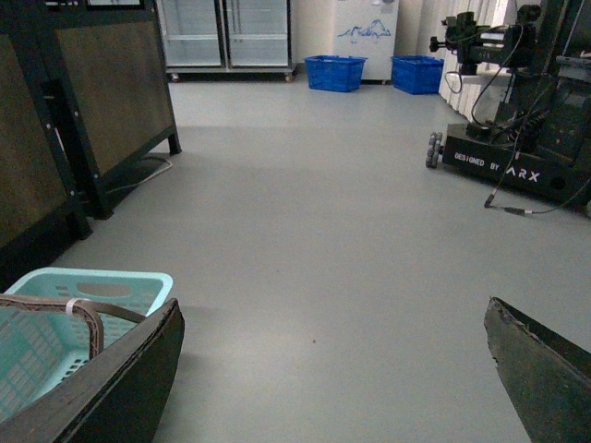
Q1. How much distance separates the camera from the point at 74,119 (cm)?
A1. about 107.5 cm

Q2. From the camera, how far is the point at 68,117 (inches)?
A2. about 41.9 in

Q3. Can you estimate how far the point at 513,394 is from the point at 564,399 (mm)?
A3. about 13 mm

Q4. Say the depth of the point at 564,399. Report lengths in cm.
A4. about 7.5 cm

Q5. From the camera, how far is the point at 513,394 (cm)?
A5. about 8.6 cm

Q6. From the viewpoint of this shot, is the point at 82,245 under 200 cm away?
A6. yes

